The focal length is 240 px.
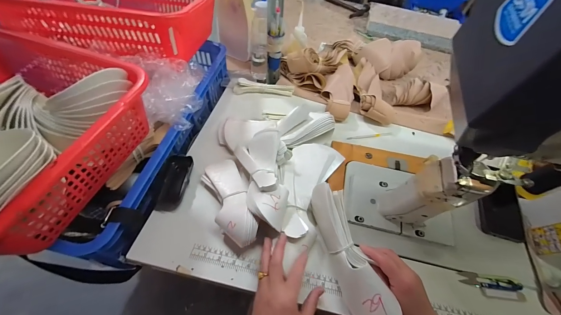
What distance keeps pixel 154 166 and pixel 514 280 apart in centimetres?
67.9

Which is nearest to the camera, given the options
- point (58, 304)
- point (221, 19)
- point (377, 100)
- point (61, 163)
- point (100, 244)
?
point (61, 163)

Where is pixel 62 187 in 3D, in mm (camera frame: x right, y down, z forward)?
(-283, 39, 308)

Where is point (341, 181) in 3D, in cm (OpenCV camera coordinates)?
(12.8, 5.0, 49.8)

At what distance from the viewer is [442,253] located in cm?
43.9

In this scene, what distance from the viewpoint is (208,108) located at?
663 millimetres

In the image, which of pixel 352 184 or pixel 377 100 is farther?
pixel 377 100

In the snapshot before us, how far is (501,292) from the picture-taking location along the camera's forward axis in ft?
1.32

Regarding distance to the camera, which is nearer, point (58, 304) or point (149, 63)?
point (149, 63)

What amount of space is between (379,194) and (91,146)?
1.599 ft

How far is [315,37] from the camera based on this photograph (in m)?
0.90

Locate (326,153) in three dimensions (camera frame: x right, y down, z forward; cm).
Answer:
(9.8, -1.0, 50.8)

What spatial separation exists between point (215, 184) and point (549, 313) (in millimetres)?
606

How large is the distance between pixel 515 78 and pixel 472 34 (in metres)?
0.09

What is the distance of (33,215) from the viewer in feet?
0.94

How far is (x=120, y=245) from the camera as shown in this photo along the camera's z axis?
42.3cm

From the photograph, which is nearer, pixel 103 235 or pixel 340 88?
pixel 103 235

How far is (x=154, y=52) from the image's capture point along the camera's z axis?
0.49m

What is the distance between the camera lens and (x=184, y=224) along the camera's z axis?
437mm

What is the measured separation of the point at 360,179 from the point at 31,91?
0.62 meters

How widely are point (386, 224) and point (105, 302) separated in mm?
1128

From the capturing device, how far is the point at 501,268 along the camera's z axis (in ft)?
1.41

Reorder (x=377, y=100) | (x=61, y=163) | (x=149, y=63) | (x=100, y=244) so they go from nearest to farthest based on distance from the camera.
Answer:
1. (x=61, y=163)
2. (x=100, y=244)
3. (x=149, y=63)
4. (x=377, y=100)
